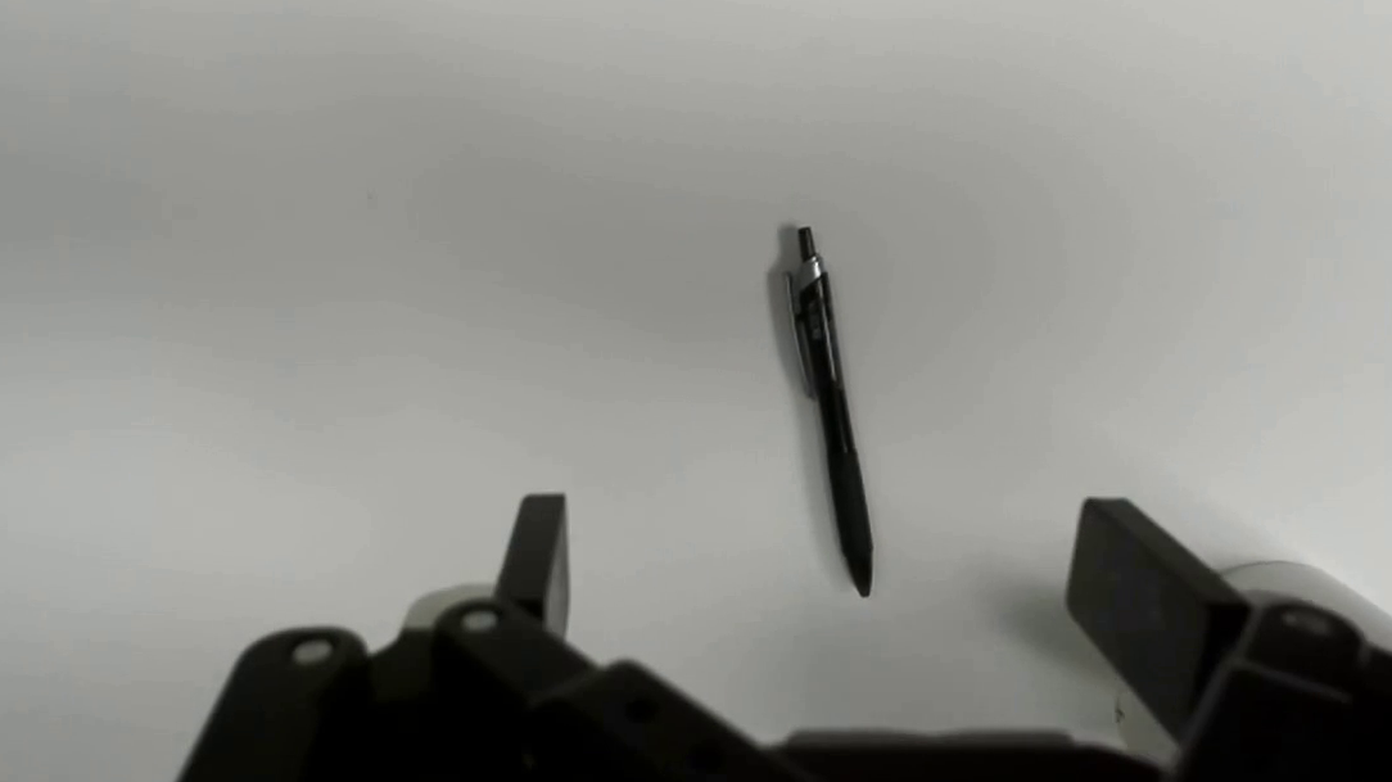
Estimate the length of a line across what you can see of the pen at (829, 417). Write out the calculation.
Real size ≈ 14.0 cm
Edges: (798, 229), (859, 595)
Size in the image = √((859 - 798)² + (595 - 229)²) = 371 px
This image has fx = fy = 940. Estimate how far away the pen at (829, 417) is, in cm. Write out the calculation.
Distance from the camera = focal length × real size / size in the image = 940 × 14.0 / 371 = 35.5 cm
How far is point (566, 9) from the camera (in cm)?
31.9
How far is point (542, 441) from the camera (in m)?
0.368
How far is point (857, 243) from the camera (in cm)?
32.7
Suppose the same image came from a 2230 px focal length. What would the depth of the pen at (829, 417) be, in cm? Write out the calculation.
Distance from the camera = focal length × real size / size in the image = 2230 × 14.0 / 371 = 84.2 cm
